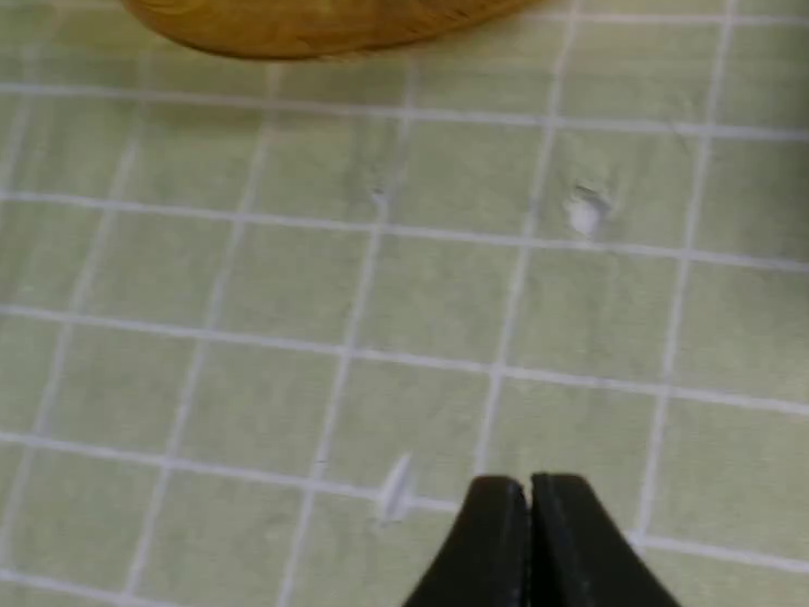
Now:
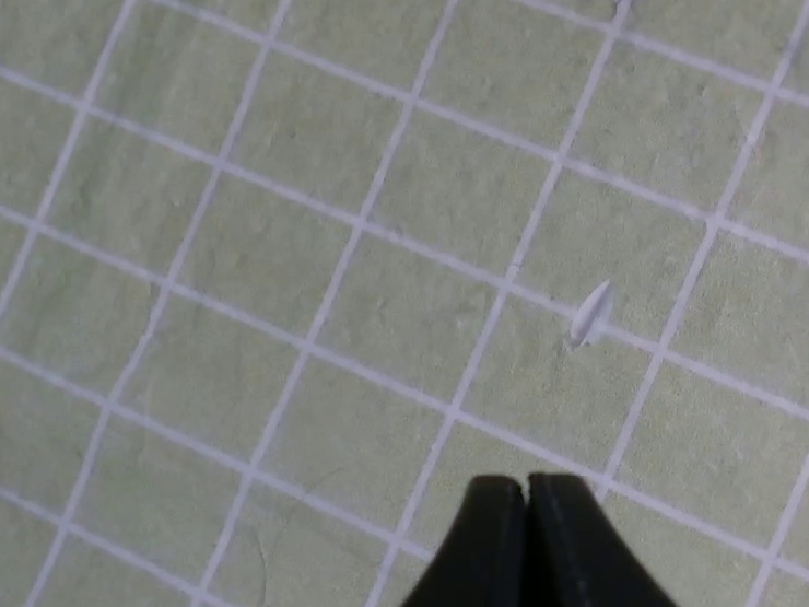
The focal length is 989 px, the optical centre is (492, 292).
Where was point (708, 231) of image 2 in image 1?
[493, 381]
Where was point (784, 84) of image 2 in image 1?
[535, 235]
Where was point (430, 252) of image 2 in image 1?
[237, 471]
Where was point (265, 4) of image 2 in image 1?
[66, 287]
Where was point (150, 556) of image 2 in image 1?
out of view
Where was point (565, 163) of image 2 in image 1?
[352, 354]
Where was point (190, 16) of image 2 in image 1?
[2, 314]
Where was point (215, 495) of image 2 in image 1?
out of view
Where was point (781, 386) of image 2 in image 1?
hidden
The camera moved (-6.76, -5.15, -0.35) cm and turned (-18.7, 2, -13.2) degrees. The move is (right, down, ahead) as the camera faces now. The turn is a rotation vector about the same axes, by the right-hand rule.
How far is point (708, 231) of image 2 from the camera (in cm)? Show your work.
Same point in image 1: (493, 381)
Lens distortion: small
Corrected for the turn = (493, 381) rotated by (18.7, -2, 13.2) degrees = (475, 50)
Shift in x = 475 - 708 = -233 px
Pixels from centre = 475 - 492 = -17 px
Depth = (focal length * move right - pixels from centre * move ahead) / shift = (989 * (-6.76) - (-17) * (-0.35)) / (-233) = (-6685.64 - 5.95) / (-233) = -6691.59 / (-233) = 28.7 cm
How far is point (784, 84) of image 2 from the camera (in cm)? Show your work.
Same point in image 1: (535, 235)
Lens distortion: small
Corrected for the turn = (535, 235) rotated by (18.7, -2, 13.2) degrees = (554, -96)
Shift in x = 554 - 784 = -230 px
Pixels from centre = 554 - 492 = 62 px
Depth = (focal length * move right - pixels from centre * move ahead) / shift = (989 * (-6.76) - 62 * (-0.35)) / (-230) = (-6685.64 - (-21.7)) / (-230) = -6663.94 / (-230) = 29.0 cm
